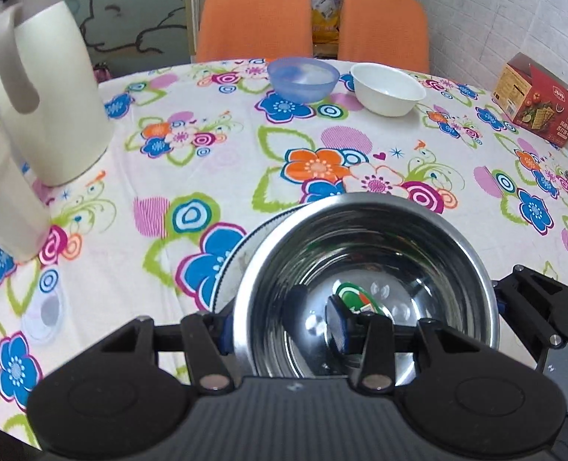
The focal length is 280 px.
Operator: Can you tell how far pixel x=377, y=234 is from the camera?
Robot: Around 6.1 in.
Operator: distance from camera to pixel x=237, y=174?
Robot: The camera is 10.8 in from pixel x=237, y=174.
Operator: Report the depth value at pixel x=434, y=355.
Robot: Roughly 2.6 in.
